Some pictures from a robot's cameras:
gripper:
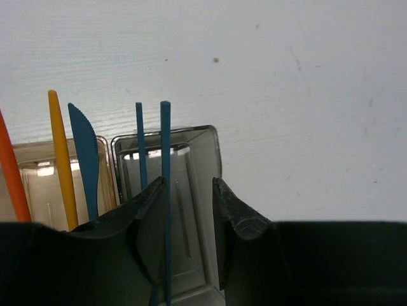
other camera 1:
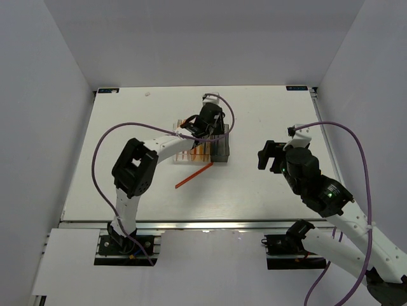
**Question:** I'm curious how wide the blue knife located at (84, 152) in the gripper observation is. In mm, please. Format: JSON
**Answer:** {"result_mm": 13}

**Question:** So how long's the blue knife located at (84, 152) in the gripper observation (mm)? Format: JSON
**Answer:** {"result_mm": 70}

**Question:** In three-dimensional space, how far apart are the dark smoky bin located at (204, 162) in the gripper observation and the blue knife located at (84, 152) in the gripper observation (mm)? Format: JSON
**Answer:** {"result_mm": 122}

